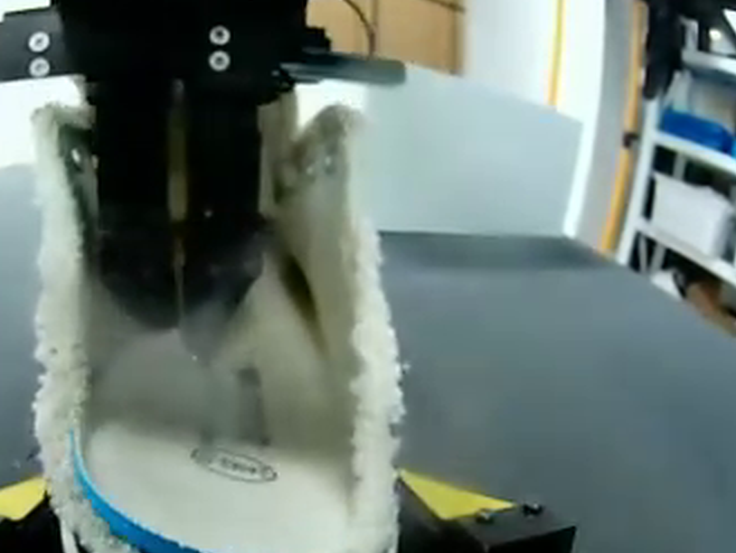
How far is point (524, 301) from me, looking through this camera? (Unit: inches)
It's 12.5 inches away.

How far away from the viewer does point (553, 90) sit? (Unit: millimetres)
It's roughly 1376 millimetres from the lens.

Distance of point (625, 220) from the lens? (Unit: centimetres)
212.0 centimetres from the camera.

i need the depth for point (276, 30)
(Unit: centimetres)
The depth is 10.8 centimetres.

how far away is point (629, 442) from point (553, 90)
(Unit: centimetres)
Best guess: 145.3 centimetres.

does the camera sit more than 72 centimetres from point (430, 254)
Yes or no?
No.

